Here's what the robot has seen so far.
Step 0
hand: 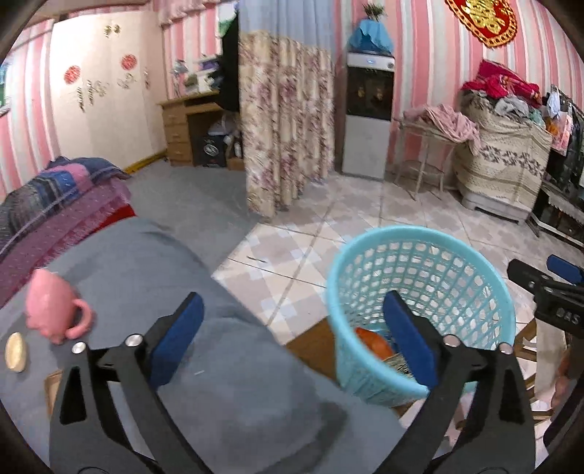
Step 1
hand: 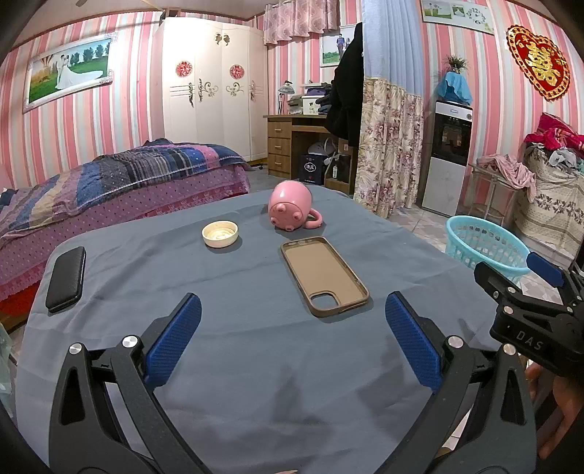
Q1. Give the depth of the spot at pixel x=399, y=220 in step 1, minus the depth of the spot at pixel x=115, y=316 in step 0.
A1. 55.9 in.

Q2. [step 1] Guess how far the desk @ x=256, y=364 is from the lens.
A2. 7.1 in.

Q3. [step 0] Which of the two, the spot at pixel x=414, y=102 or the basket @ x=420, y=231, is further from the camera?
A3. The spot at pixel x=414, y=102.

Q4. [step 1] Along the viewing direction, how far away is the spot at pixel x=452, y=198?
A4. 63.4 in.

